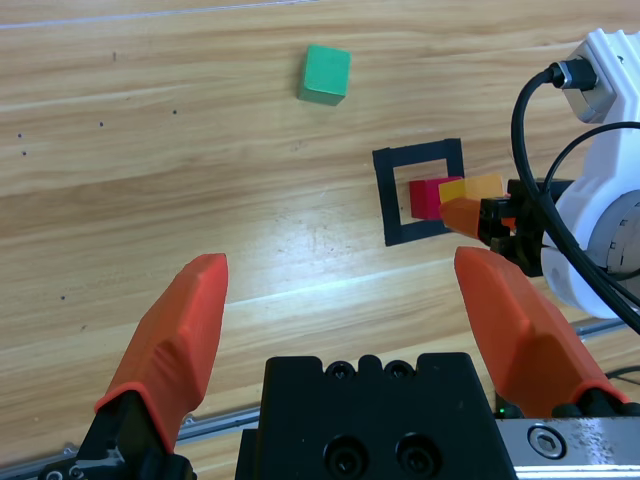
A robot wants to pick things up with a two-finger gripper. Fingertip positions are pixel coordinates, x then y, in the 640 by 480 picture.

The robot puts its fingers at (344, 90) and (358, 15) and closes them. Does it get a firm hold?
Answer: No

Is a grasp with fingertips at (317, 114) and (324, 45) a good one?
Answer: Yes

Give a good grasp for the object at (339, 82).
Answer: [[288, 73], [351, 86]]

